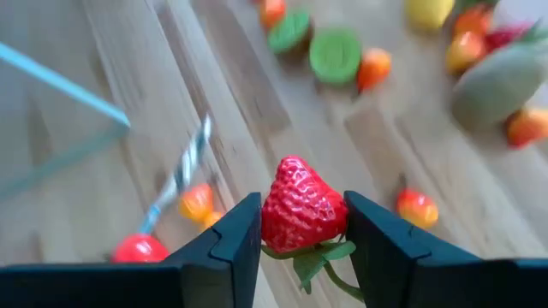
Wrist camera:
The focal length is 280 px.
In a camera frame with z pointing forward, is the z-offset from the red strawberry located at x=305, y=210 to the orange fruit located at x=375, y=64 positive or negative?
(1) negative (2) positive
2
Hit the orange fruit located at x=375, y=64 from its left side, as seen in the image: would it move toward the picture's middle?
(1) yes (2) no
2
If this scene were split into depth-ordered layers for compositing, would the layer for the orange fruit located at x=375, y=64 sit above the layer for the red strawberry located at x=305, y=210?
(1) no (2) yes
1
